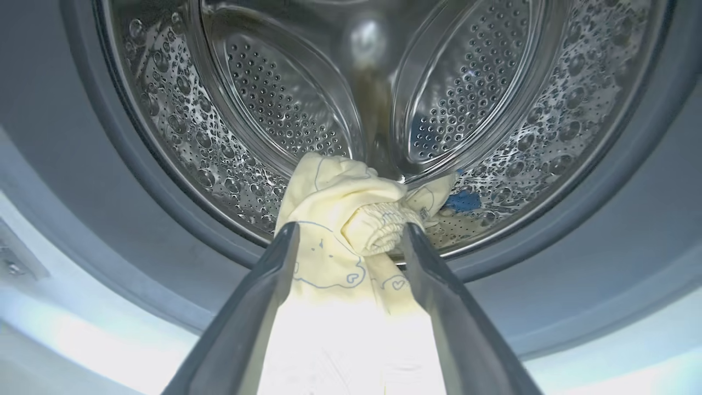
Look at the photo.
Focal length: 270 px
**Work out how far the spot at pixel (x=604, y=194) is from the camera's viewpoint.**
13.7 cm

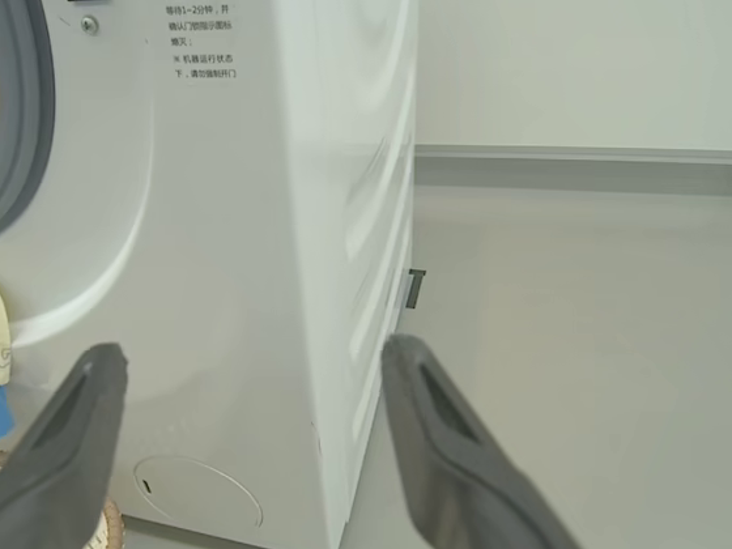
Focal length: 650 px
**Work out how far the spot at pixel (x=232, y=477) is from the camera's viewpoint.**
47.7 cm

